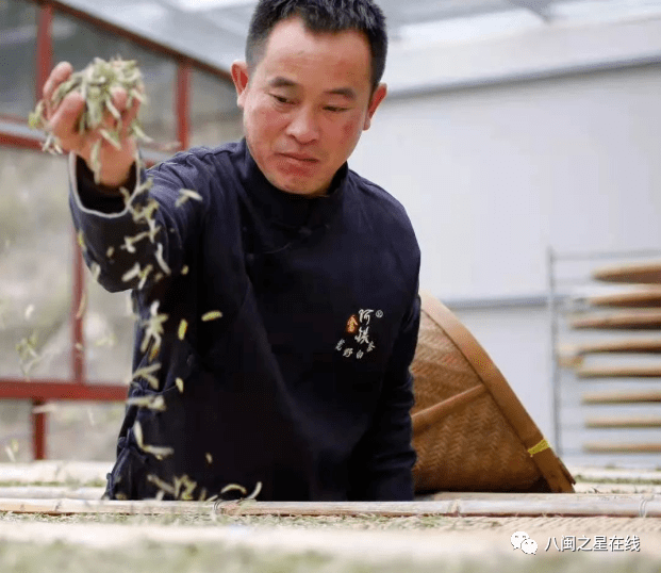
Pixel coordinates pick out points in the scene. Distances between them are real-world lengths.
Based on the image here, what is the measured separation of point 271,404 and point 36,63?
373 cm

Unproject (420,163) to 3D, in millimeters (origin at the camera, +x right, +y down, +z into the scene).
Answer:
(553, -751, 6867)

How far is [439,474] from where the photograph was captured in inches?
85.3

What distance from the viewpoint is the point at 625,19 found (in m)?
6.20

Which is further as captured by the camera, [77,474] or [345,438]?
[77,474]

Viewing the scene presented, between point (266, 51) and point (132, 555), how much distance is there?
0.90 metres

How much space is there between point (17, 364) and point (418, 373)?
2.97 meters

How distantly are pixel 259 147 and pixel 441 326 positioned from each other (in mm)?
772

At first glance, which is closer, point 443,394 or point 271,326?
point 271,326

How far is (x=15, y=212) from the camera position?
15.6ft

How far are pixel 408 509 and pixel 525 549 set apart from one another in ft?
1.53

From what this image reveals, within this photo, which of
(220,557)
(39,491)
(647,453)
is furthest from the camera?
(647,453)

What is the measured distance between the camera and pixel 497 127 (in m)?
6.61

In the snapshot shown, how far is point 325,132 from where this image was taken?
1.46 meters

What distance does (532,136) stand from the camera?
6539 mm

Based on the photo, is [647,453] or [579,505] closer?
[579,505]

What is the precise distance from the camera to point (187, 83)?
6066 mm

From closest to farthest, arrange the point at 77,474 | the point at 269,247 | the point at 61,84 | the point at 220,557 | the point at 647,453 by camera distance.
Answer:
the point at 220,557, the point at 61,84, the point at 269,247, the point at 77,474, the point at 647,453

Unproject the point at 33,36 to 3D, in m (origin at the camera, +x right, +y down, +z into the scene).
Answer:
(-1.32, -1.11, 5.00)

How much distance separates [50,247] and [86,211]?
3976 millimetres

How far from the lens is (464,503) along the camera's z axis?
1.22 meters

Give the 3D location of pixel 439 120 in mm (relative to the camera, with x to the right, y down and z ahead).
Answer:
(657, -1002, 6801)

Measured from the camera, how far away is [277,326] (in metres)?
1.62
